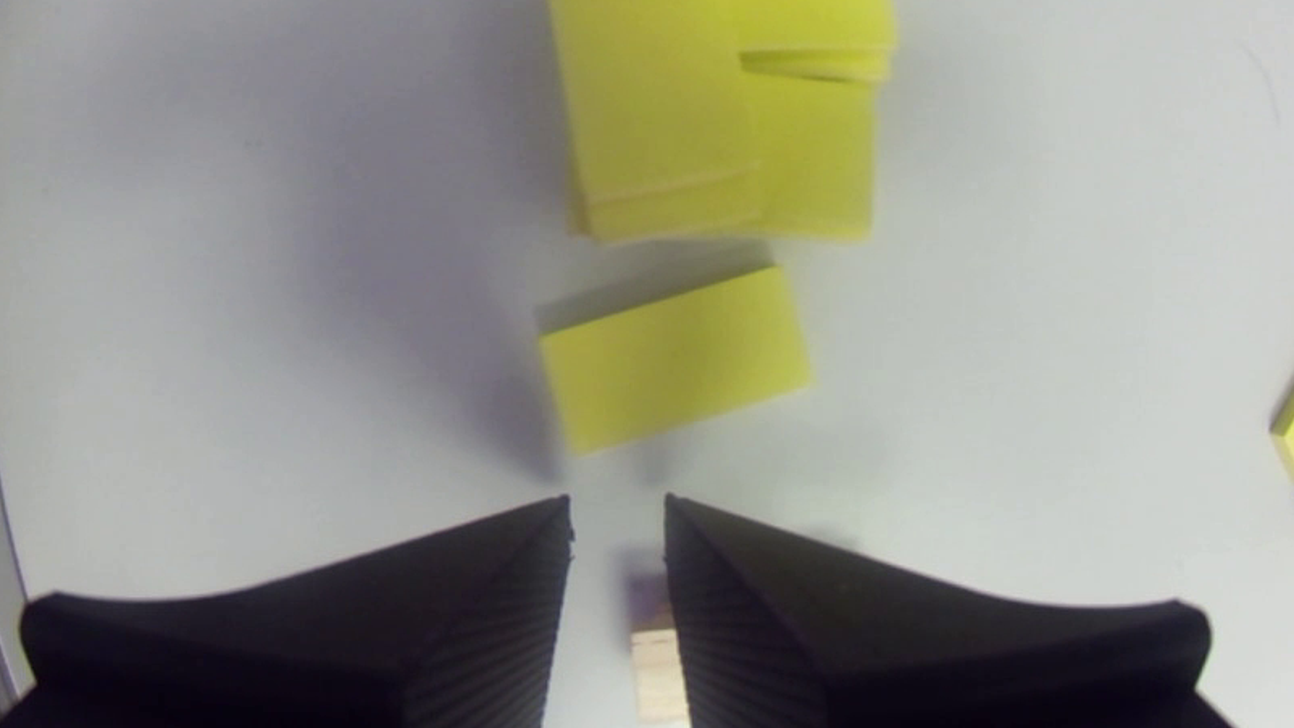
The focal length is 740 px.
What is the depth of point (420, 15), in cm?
12.4
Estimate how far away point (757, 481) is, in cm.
12.5
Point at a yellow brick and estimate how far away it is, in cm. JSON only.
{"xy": [694, 354], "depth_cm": 11.9}
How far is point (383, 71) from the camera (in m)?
0.12
